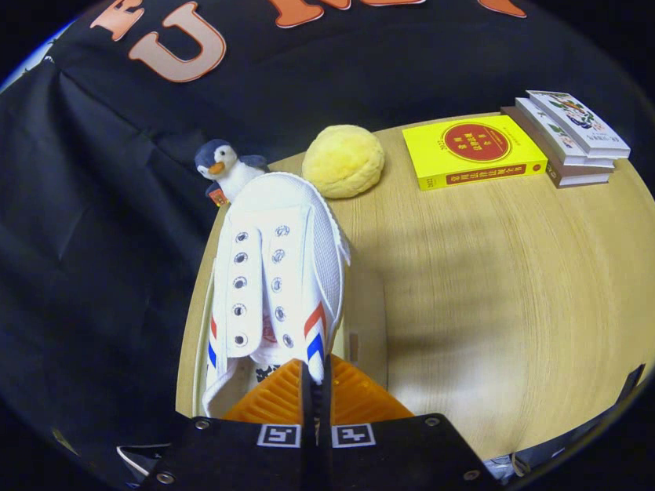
### Straight-line distance, the wooden table at (511, 289) to the surface at (443, 202)? I need it in cm. Leave out the unit.
21

### Camera distance of the yellow fluffy ball at (343, 160)? I need it in cm. Leave out the unit.
42

### How far into the scene is the white canvas shoe at (276, 265), counting from the camera? I need it in cm. Leave out the unit.
14

